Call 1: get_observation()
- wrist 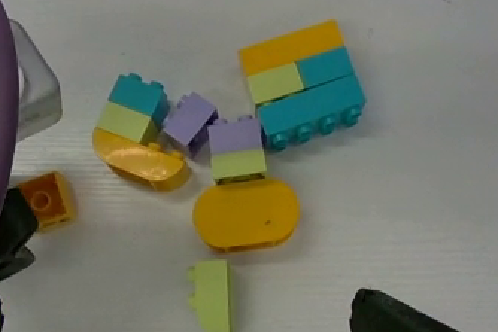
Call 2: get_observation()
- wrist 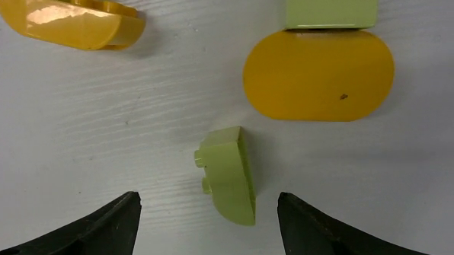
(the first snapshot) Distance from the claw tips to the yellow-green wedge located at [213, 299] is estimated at 20 cm.
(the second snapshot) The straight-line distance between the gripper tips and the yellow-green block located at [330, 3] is 10 cm.
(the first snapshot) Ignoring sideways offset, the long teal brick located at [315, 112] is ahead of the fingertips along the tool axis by 20 cm.
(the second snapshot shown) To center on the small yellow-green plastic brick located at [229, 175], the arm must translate right.
